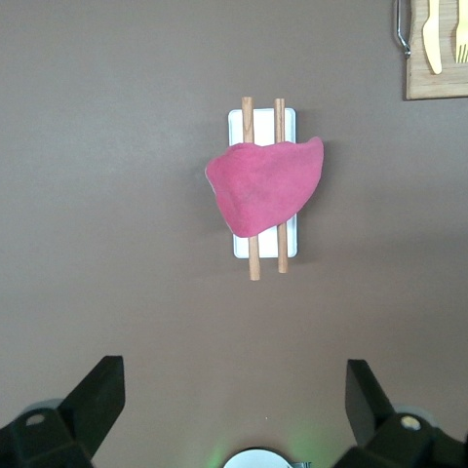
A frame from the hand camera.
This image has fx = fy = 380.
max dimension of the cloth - 16.1cm
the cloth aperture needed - 10.7cm
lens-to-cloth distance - 49.3cm
